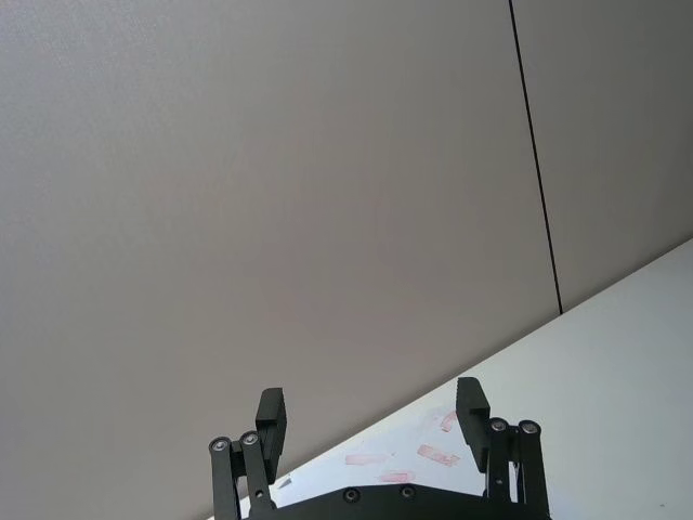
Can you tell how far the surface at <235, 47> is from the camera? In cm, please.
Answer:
34.9 cm
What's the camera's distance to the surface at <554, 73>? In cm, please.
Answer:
49.5 cm
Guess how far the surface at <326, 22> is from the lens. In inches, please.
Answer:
14.9 in
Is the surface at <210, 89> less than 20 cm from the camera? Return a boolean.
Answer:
False
